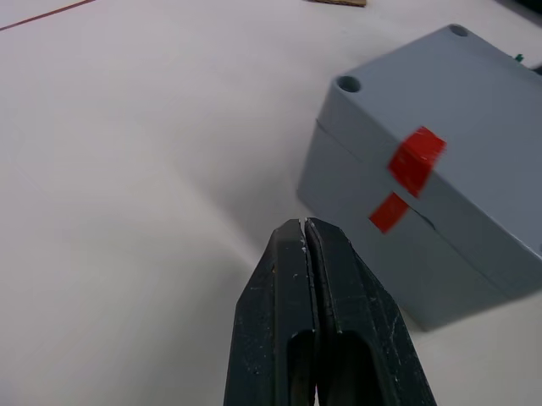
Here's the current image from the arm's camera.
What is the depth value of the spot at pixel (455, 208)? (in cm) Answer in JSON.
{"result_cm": 8.8}
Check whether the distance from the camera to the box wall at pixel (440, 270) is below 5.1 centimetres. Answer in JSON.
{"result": false}
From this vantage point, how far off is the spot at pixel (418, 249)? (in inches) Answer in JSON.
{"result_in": 4.1}
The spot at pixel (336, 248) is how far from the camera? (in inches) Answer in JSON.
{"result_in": 2.9}
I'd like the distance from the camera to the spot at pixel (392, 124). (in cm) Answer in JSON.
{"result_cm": 9.3}
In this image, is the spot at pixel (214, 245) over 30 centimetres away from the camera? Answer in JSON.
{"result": false}
